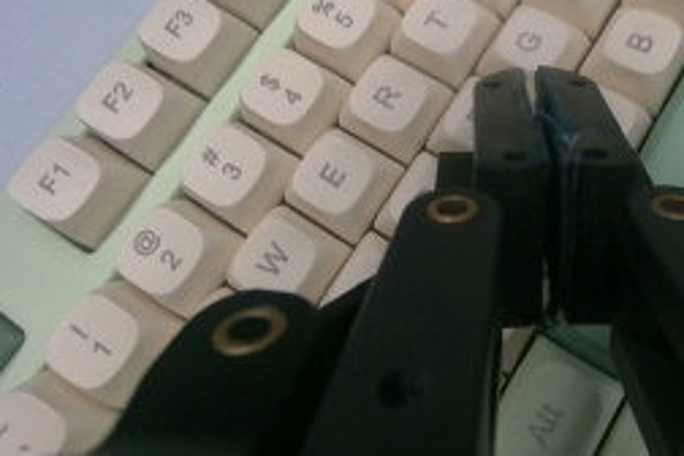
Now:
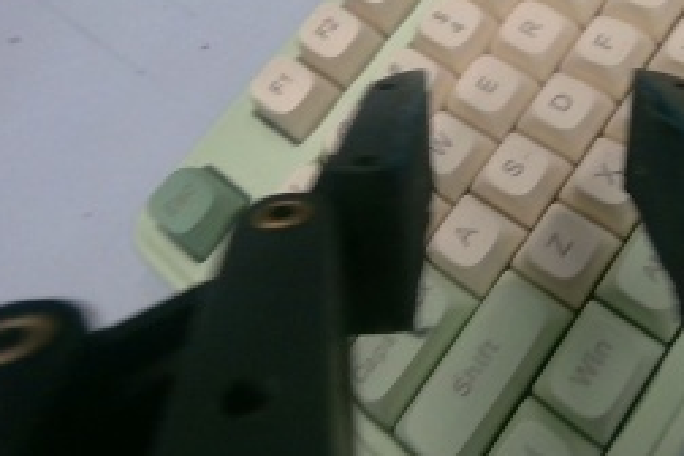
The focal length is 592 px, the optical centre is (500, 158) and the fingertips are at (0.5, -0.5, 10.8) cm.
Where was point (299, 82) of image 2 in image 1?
[80, 175]
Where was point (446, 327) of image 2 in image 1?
out of view
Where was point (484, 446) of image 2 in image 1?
out of view
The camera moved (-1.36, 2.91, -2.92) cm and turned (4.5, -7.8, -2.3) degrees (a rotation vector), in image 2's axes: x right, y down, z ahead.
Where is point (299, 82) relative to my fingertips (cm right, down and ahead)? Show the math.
Match in image 1: (80, 175)
Lens distortion: small
Without the rotation = (80, 175) rotated by (-4.5, 7.8, 2.3) degrees = (189, 204)
Parallax in y = 204 − 82 = 122 px
Pixels from centre = 204 − 158 = 46 px
Depth = (focal length × move down − pixels from centre × move ahead) ÷ parallax = (592 × 2.91 − 46 × (-2.92)) ÷ 122 = (1722.72 − (-134.32)) ÷ 122 = 1857.04 ÷ 122 = 15.2 cm
Right of the camera = (x − centre x) × depth ÷ focal length = (299 − 500) × 15.2 ÷ 592 = -5.2 cm
Down from the camera = (y − centre y) × depth ÷ focal length = (82 − 158) × 15.2 ÷ 592 = -2.0 cm
From the fingertips = (right, down, depth) − fingertips = (-5.2, -2.0, 15.2) − (0.5, -0.5, 10.8) = (-5.7, -1.5, 4.4) cm
Would closing now pinch that exact spot? no
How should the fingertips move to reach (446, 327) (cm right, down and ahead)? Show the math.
Match in image 1: out of view, so can't triangulate
Depth by eye ≈ 12.4 cm
Right of the camera = (x − centre x) × depth ÷ focal length = (446 − 500) × 12.4 ÷ 592 = -1.1 cm
Down from the camera = (y − centre y) × depth ÷ focal length = (327 − 158) × 12.4 ÷ 592 = 3.5 cm
From the fingertips = (right, down, depth) − fingertips = (-1.1, 3.5, 12.4) − (0.5, -0.5, 10.8) = (-1.6, 4.0, 1.6) cm
Would closing now pinch that exact spot? no
